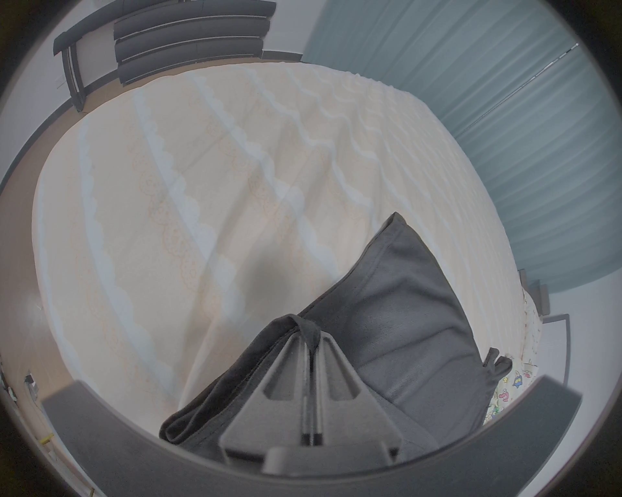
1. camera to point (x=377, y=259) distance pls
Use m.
I'd estimate 0.145 m.
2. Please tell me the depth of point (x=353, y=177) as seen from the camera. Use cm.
Looks like 17.7 cm.
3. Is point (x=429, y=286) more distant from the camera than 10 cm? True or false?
true
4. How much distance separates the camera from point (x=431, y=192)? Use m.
0.250 m.
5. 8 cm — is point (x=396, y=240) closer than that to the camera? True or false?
false
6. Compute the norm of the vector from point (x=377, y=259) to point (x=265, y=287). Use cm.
Around 9.9 cm, point to point.
